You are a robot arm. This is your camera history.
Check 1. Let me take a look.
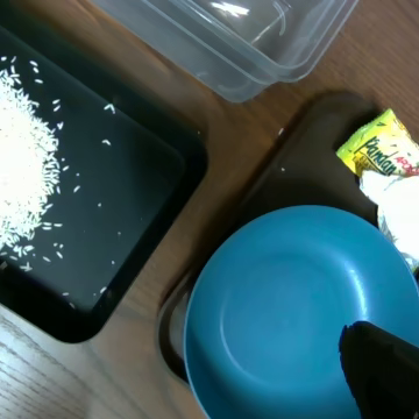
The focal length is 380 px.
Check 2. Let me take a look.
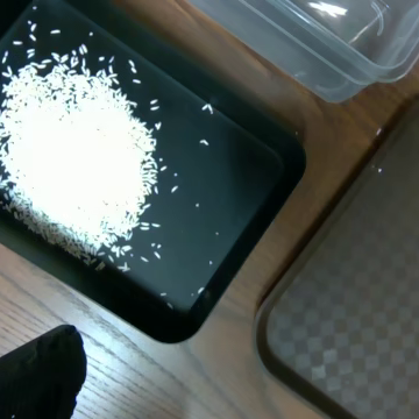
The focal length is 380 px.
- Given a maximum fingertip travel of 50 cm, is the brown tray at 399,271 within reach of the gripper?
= yes
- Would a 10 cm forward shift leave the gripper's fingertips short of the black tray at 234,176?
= yes
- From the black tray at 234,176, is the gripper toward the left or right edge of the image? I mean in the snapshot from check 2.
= right
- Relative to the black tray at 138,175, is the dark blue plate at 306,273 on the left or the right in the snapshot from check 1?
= right
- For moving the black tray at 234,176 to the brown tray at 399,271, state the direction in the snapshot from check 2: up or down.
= down
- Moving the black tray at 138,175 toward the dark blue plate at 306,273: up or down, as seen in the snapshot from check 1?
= down
